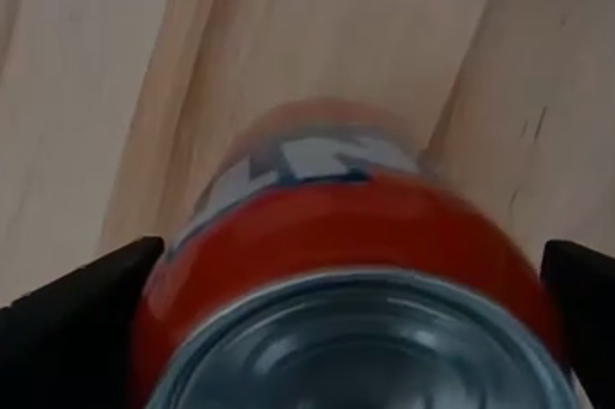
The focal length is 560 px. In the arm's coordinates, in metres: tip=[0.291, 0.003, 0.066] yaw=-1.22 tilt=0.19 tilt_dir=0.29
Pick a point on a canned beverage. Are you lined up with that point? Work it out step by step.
Canned beverage: at (345, 346)
Spot straight below the gripper: (360, 267)
Error right in the picture ≈ -0.006 m
Error up in the picture ≈ 0.006 m (measured parallel to the ground, though from here the point appears below the landing spot)
Picture right, in the arm's axes = (cos(yaw), sin(yaw)) = (cos(-1.22), sin(-1.22)) = (0.344, -0.939)
Picture up, in the arm's axes = (-sin(yaw), cos(yaw)) = (0.939, 0.344)
Move = error right × picture right + error up × picture up = -0.006 × (0.344, -0.939) + 0.006 × (0.939, 0.344) = (0.004, 0.008) m
Target = tip + move = (0.291, 0.003) + (0.004, 0.008) = (0.295, 0.011) m
Length of the move = √(0.004² + 0.008²) = 0.009 m
Lined up (within 0.02 m)? 0.009 < 0.02, so yes
